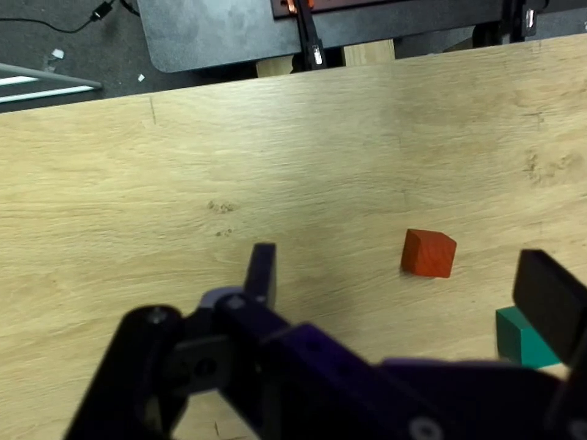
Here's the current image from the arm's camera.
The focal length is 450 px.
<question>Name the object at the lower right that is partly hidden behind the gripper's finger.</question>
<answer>A green block</answer>
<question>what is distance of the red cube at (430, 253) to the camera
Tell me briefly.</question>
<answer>Depth: 45.5cm.</answer>
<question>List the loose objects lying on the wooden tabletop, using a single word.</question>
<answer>Blocks</answer>
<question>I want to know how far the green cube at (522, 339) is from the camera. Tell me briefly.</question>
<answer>Roughly 47.3cm from the viewpoint.</answer>
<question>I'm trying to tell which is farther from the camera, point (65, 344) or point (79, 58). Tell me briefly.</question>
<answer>Point (79, 58), by depth.</answer>
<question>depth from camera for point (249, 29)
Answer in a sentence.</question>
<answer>That's 48.7cm.</answer>
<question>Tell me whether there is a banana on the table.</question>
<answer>No, there is no banana on the table.</answer>
